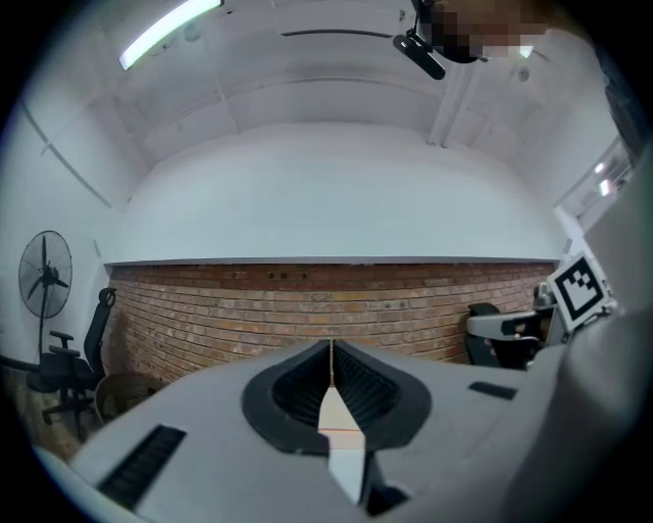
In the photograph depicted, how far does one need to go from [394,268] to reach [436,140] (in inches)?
61.70

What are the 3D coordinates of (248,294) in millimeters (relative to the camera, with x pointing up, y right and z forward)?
(-184, -452, 799)

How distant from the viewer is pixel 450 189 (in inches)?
37.06

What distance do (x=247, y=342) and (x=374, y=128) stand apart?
218.6cm

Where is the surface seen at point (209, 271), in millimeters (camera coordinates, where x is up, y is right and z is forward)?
(-59, -776, 855)

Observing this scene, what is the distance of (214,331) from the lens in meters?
0.708

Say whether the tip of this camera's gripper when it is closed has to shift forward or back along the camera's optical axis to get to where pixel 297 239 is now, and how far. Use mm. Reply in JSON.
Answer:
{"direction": "forward", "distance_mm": 661}

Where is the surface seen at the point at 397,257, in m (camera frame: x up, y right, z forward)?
(0.022, 0.355, 0.750)

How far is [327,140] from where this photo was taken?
118.4cm

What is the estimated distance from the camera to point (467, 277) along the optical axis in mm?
810

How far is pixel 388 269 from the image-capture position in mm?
848

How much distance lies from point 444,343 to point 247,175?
172.2 cm

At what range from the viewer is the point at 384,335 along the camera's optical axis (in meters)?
0.708

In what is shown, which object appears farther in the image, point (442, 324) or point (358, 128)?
point (358, 128)

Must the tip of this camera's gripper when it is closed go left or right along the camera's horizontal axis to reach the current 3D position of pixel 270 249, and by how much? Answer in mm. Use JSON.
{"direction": "left", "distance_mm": 301}

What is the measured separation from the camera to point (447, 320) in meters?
0.717

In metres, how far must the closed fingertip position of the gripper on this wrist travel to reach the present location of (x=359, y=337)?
0.695

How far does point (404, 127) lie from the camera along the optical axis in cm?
136.9

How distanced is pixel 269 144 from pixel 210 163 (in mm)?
625

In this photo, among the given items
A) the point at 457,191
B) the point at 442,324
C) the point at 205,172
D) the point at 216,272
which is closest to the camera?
the point at 442,324

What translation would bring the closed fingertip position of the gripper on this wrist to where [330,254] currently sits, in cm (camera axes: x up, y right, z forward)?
(8.9, 0.0, 62.5)

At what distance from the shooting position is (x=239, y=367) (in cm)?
6.1

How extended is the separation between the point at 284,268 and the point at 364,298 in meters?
0.481

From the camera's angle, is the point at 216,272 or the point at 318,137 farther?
the point at 318,137

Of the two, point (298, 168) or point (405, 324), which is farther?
point (298, 168)

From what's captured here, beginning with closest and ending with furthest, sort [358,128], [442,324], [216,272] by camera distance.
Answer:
[442,324] → [216,272] → [358,128]

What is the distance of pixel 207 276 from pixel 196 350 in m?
0.466
